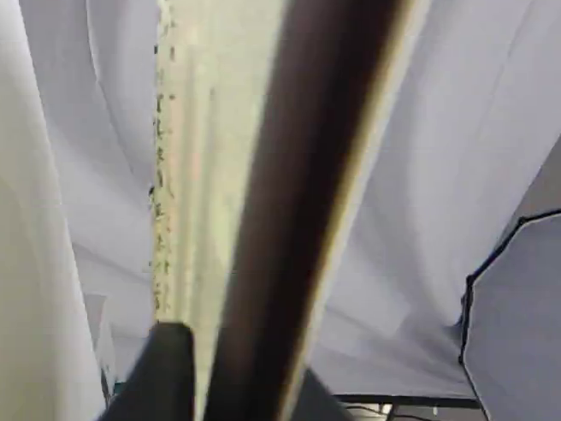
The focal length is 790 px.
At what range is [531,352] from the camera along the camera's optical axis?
2.192 metres

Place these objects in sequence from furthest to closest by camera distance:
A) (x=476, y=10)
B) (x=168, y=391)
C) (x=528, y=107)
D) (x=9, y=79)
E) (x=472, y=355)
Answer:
(x=472, y=355) → (x=528, y=107) → (x=476, y=10) → (x=9, y=79) → (x=168, y=391)

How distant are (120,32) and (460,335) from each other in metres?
1.491

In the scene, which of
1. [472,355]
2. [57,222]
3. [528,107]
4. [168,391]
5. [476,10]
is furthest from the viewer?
[472,355]

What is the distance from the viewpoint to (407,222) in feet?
6.524

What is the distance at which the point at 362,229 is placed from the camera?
199.1 centimetres

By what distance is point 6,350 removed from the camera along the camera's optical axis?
350 millimetres

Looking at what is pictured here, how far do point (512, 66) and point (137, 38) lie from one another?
0.729m

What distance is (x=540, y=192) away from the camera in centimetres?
233.0

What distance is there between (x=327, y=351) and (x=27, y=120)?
2176 millimetres

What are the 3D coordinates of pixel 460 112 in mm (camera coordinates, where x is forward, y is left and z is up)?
(1678, -368, 201)

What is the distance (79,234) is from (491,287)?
46.74 inches

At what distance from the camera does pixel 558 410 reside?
82.13 inches

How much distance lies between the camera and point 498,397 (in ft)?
6.949

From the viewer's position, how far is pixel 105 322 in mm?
2085

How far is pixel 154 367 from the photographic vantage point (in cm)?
9.9

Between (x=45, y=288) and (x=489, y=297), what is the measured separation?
2.031 metres

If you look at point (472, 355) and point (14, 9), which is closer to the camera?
point (14, 9)

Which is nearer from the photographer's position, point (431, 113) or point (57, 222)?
point (57, 222)

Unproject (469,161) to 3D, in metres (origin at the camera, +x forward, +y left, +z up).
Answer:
(1.841, -0.426, 0.111)

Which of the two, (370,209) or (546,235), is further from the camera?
(546,235)

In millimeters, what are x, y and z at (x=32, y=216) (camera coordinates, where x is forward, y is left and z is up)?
(381, 122, -3)

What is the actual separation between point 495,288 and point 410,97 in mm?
929
